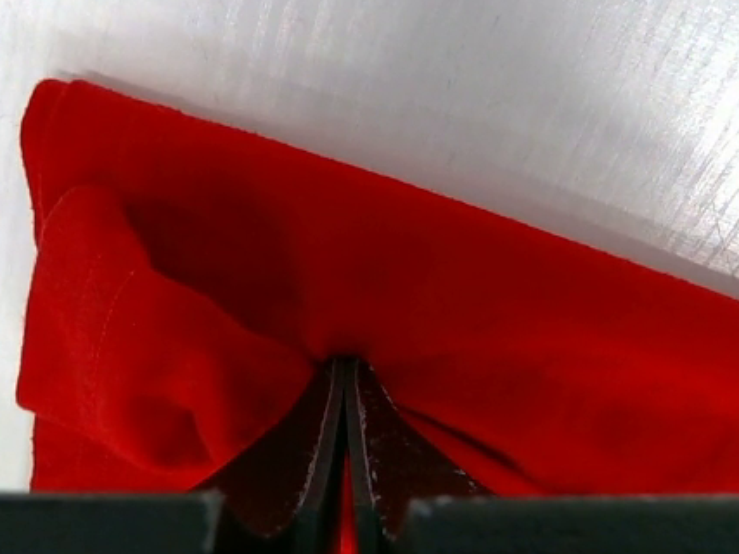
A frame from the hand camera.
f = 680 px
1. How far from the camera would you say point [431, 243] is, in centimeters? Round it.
about 14 centimeters
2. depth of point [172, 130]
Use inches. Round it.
about 5 inches
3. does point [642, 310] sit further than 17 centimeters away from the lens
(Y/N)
N
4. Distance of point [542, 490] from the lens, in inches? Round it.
about 6 inches
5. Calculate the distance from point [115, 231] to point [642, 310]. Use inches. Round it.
about 4 inches
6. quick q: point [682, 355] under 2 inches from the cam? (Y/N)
N
